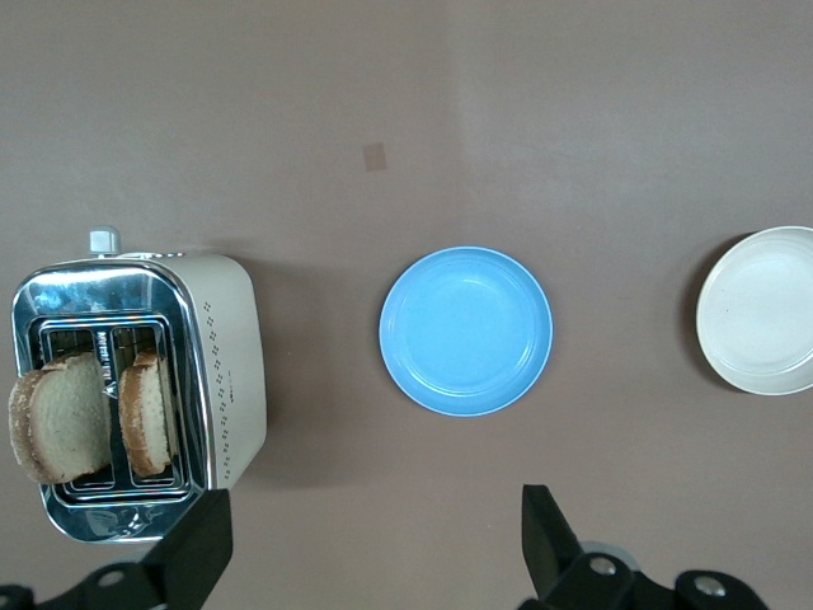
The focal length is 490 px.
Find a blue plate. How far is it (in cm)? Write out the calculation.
Location: (466, 323)
Edge pixels: (380, 331), (551, 331)
Size in pixels = 551 - 380 = 171 px
Actual size ≈ 19.8 cm
Distance = focal length * actual size / size in pixels = 490 * 19.8 / 171 = 56.7 cm
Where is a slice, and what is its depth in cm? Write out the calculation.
Location: (57, 403)
Edge pixels: (48, 365), (71, 479)
Size in pixels = sqrt((71 - 48)^2 + (479 - 365)^2) = 116 px
Actual size ≈ 9.5 cm
Distance = focal length * actual size / size in pixels = 490 * 9.5 / 116 = 40.1 cm
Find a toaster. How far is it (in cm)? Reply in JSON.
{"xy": [114, 305], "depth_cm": 39.5}
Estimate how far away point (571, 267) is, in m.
0.580
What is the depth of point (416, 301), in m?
0.574
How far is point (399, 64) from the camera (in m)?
0.547
